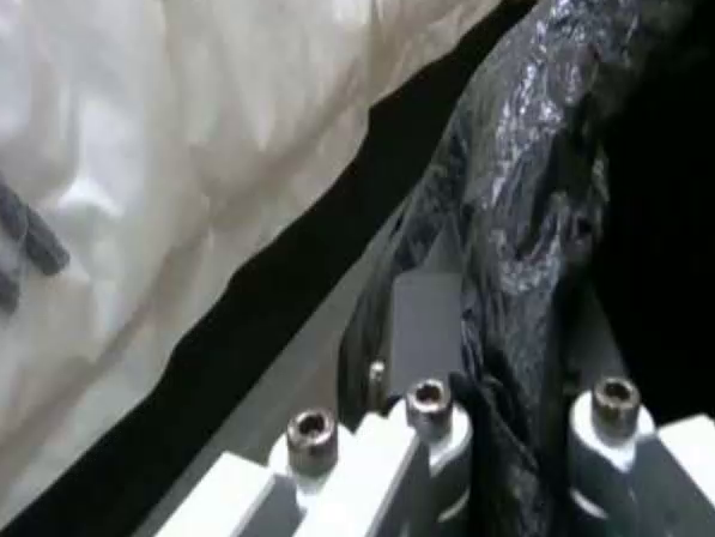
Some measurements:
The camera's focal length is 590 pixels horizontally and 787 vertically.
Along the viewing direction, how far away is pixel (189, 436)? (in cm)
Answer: approximately 47.8 centimeters
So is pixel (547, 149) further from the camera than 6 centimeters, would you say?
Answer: yes
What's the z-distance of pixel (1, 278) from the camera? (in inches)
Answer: approximately 12.9 inches
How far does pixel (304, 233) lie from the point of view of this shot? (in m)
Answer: approximately 0.584 meters
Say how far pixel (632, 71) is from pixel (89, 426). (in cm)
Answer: approximately 36.2 centimeters
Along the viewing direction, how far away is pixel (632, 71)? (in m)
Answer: approximately 0.114 meters
